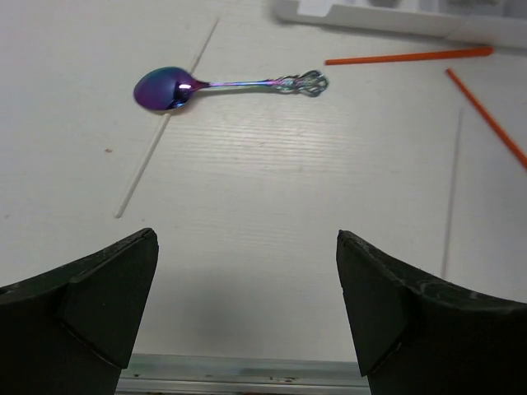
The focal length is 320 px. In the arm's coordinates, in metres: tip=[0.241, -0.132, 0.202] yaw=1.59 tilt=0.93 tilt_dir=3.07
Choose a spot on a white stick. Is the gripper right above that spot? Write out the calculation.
White stick: at (165, 118)
Going straight down, the gripper lands at: (232, 223)
Offset right in the picture ≈ -0.068 m
Offset up in the picture ≈ 0.108 m
Picture right, in the arm's axes = (cos(yaw), sin(yaw)) = (cos(1.59), sin(1.59)) = (-0.019, 1.000)
Picture up, in the arm's axes = (-sin(yaw), cos(yaw)) = (-1.000, -0.019)
Move = offset right × picture right + offset up × picture up = -0.068 × (-0.019, 1.000) + 0.108 × (-1.000, -0.019) = (-0.107, -0.070) m
Goal = tip + move = (0.241, -0.132) + (-0.107, -0.070) = (0.134, -0.202) m
Distance to move = √((-0.107)² + (-0.070)²) = 0.128 m
Lined up (within 0.02 m)? 0.128 ≥ 0.02, so no
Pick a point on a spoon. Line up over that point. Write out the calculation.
Spoon: at (165, 88)
Going straight down, the gripper lands at: (232, 223)
Offset right in the picture ≈ -0.066 m
Offset up in the picture ≈ 0.134 m
Picture right, in the arm's axes = (cos(yaw), sin(yaw)) = (cos(1.59), sin(1.59)) = (-0.019, 1.000)
Picture up, in the arm's axes = (-sin(yaw), cos(yaw)) = (-1.000, -0.019)
Move = offset right × picture right + offset up × picture up = -0.066 × (-0.019, 1.000) + 0.134 × (-1.000, -0.019) = (-0.133, -0.069) m
Goal = tip + move = (0.241, -0.132) + (-0.133, -0.069) = (0.108, -0.201) m
Distance to move = √((-0.133)² + (-0.069)²) = 0.150 m
Already lined up (within 0.02 m)? 0.150 ≥ 0.02, so no
